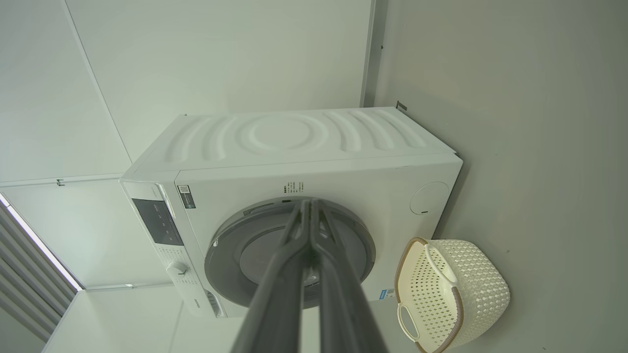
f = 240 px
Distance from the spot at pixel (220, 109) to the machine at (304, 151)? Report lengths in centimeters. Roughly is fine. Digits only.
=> 63
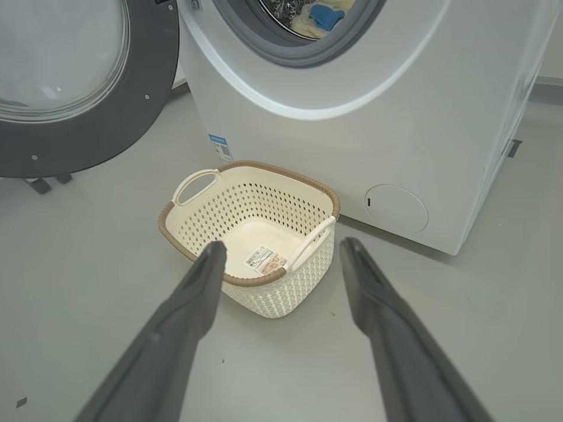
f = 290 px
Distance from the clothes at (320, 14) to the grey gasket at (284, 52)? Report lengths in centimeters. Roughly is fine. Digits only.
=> 14
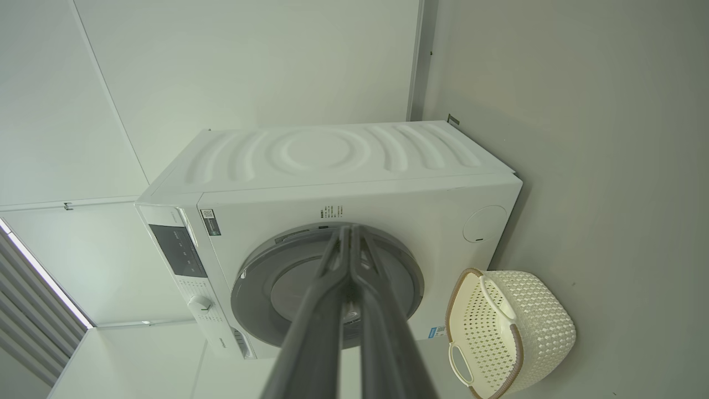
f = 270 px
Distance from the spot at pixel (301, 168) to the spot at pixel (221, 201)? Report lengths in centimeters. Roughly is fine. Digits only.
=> 18
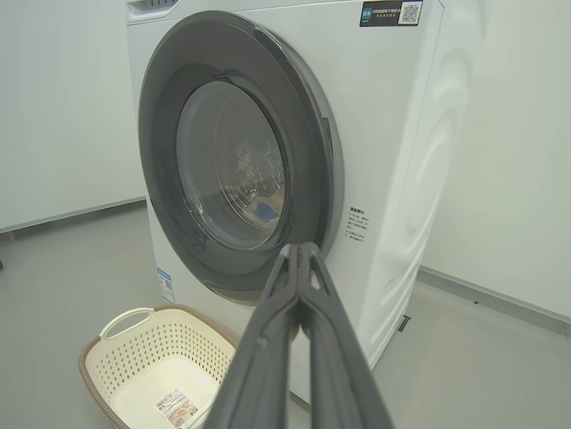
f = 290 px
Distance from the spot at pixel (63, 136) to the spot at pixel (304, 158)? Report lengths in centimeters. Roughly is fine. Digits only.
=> 120
